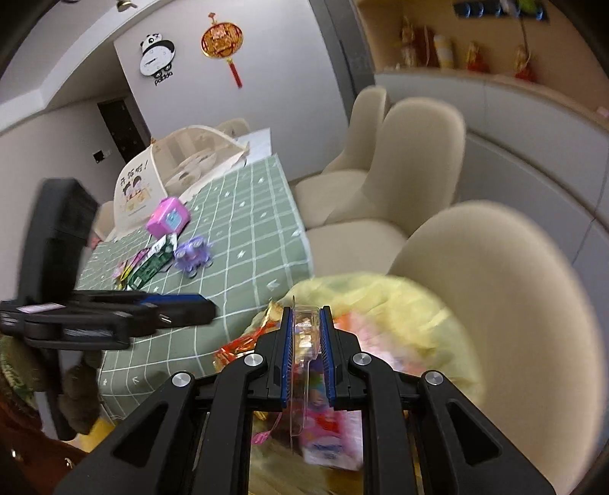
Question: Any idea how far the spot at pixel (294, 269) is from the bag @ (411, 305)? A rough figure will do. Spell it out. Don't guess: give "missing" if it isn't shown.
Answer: seven inches

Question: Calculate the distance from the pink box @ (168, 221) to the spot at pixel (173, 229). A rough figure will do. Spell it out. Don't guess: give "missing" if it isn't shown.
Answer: one inch

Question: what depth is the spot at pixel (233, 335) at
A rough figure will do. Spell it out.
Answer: eleven inches

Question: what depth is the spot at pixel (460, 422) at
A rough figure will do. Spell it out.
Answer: two inches

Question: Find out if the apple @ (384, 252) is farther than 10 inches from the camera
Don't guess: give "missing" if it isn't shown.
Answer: missing

